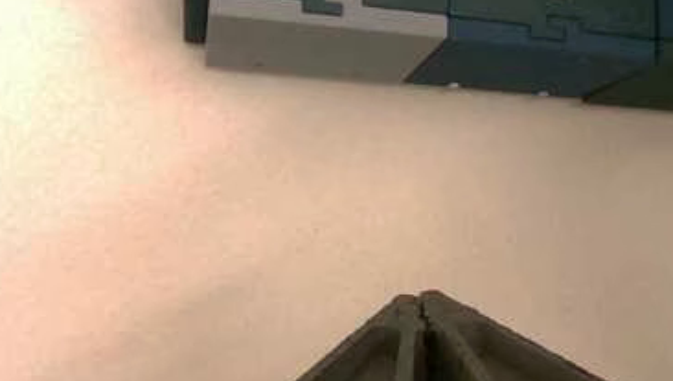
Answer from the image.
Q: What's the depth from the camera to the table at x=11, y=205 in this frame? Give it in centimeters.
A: Depth: 37.5cm.
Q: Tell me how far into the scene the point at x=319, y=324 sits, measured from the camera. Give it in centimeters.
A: Close to 39.4cm.
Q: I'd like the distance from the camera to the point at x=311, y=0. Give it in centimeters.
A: Close to 32.6cm.
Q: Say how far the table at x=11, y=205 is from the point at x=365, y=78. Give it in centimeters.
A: 17.8cm or so.
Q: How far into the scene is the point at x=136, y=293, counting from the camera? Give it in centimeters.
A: I'd say 38.0cm.
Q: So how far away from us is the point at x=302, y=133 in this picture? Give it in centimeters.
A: Somewhere near 40.4cm.
